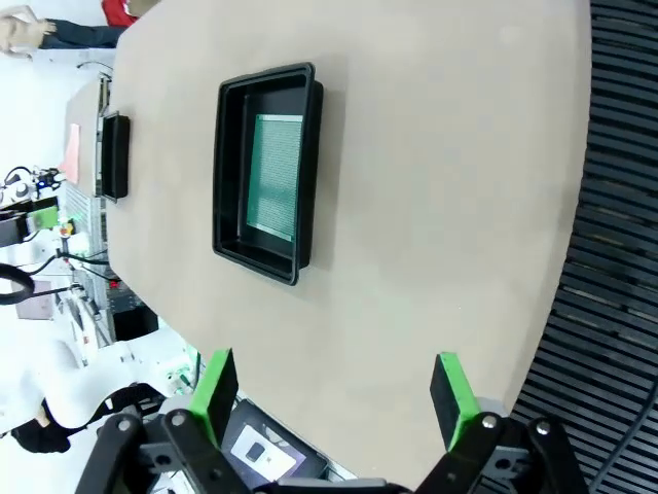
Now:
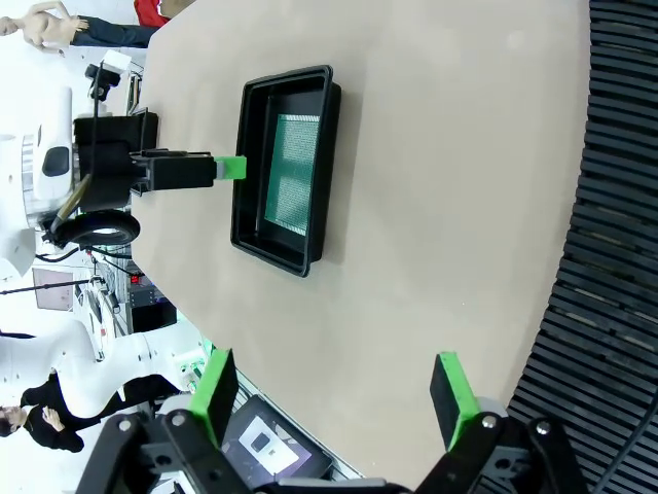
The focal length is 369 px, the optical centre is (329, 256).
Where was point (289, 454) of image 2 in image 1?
[285, 459]
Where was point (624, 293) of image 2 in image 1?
[627, 296]
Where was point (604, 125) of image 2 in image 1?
[605, 125]
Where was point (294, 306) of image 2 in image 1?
[282, 313]
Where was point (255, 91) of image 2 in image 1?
[231, 90]
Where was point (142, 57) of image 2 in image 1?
[111, 57]
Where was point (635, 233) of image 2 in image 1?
[638, 235]
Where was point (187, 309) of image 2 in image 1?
[169, 316]
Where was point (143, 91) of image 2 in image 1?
[113, 92]
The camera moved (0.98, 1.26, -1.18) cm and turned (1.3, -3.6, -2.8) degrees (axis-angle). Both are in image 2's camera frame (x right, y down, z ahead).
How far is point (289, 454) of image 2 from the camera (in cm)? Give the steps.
Match in image 1: (285, 459)
Lens distortion: too large to triangulate
Depth by eye ≈ 61.2 cm
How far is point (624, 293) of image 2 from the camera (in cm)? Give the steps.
Match in image 1: (627, 296)
Lens distortion: too large to triangulate
Depth by eye ≈ 15.4 cm
